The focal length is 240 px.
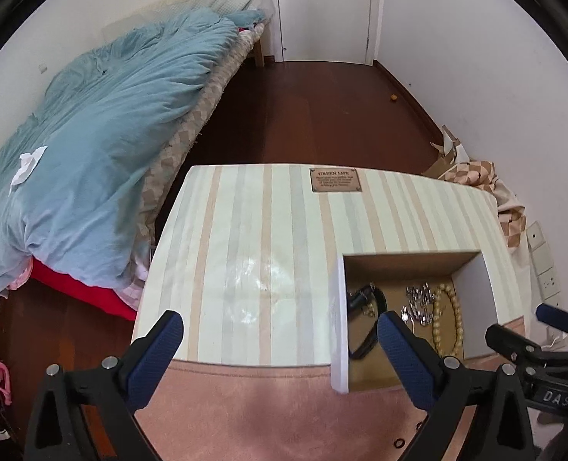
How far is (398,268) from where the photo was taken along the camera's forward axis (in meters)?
0.225

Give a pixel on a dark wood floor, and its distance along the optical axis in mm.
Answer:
[316,109], 1270 mm

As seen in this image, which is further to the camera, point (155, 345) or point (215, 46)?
point (215, 46)

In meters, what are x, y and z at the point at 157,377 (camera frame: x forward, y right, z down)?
(0.071, -0.051, 0.059)

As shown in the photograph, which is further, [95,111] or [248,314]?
[95,111]

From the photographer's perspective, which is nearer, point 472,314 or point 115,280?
point 472,314

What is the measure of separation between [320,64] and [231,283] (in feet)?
7.240

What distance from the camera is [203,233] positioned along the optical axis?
1.005 feet

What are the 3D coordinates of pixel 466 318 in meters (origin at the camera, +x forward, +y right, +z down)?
(0.209, 0.223, 0.103)

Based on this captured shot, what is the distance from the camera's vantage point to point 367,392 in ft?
0.636

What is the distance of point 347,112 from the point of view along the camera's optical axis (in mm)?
1249

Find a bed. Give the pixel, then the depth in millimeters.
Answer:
(84, 155), 227 millimeters

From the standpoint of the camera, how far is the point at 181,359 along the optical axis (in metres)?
0.219

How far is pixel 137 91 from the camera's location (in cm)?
33.7

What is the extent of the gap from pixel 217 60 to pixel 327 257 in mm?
723

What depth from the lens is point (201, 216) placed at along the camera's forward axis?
322 mm

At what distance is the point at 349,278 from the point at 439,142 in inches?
51.30

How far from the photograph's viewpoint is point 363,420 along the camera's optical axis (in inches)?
6.95

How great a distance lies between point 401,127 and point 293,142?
2.212ft
